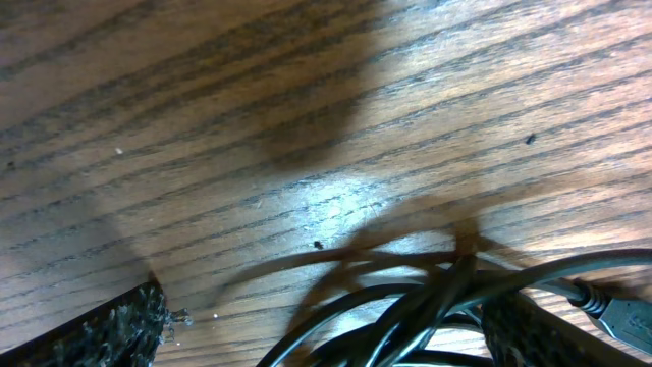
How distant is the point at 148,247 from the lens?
0.285 ft

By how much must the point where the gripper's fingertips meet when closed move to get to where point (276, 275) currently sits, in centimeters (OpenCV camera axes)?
(-1.4, -0.7, 0.1)

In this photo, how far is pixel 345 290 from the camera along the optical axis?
10.2 cm

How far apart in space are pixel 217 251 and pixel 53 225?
4.0 centimetres

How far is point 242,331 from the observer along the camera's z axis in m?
0.109

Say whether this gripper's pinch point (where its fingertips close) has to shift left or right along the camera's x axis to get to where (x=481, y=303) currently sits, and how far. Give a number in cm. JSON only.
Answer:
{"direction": "right", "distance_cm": 4.4}

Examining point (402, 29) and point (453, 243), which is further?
point (453, 243)

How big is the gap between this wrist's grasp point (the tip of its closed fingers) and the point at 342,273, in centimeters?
1.0

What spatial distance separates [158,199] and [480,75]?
7.8cm

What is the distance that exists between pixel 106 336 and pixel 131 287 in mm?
25

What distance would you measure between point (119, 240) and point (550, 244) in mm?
122

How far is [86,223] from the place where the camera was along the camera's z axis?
81 mm

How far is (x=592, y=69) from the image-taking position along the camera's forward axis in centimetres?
7.1

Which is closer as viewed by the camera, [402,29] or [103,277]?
[402,29]

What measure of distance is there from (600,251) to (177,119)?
0.126 meters

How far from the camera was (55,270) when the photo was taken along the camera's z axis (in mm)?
89

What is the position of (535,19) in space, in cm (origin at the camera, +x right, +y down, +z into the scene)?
(4.1, -3.3, 6.5)

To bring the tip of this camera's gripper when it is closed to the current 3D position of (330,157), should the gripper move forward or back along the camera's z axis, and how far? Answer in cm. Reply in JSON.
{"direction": "back", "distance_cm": 1.8}

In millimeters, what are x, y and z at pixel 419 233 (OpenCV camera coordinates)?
(26, 14, 92)

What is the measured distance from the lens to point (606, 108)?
0.077 meters

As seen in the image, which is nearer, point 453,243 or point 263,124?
point 263,124

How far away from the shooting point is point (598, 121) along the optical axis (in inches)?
3.08

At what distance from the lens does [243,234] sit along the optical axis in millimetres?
87

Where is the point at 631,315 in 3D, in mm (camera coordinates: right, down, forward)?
(98, 42, 106)
